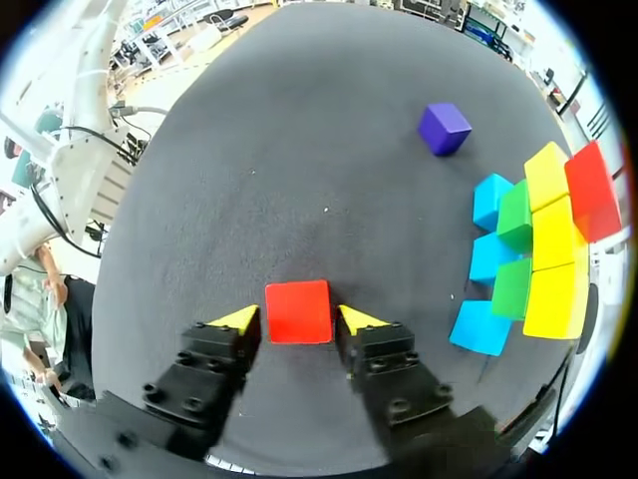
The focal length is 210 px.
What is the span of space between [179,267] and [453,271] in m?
0.194

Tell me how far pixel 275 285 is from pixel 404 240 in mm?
83

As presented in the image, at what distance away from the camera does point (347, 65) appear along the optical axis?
0.565 ft

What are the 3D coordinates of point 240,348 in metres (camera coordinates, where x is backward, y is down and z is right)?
(-0.075, 0.048, -0.027)

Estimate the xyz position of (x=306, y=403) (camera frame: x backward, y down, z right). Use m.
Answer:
(-0.104, 0.111, 0.001)

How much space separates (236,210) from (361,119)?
0.397ft

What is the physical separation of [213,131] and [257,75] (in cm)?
8.9

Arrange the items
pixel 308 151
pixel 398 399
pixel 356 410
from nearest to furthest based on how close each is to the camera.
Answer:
pixel 398 399, pixel 356 410, pixel 308 151

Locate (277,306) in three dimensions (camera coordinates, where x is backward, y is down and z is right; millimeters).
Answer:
(-94, 35, -13)

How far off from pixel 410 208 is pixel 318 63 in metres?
0.186

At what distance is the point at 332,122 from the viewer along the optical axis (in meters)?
0.152

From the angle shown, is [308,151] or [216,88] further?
[216,88]

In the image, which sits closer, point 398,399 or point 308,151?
point 398,399

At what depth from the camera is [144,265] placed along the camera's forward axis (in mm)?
143

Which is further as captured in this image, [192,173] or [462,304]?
[192,173]

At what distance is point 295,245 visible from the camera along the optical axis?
0.131m

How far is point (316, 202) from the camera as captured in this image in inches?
5.37

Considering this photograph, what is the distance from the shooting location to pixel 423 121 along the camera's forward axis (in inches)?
5.16

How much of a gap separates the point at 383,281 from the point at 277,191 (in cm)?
9.1

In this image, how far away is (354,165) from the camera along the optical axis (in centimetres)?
14.0

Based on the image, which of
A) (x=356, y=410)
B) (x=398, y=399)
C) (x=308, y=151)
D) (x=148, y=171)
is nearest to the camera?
(x=398, y=399)

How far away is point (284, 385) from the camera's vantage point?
10.9 centimetres

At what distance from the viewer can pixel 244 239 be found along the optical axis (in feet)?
0.446
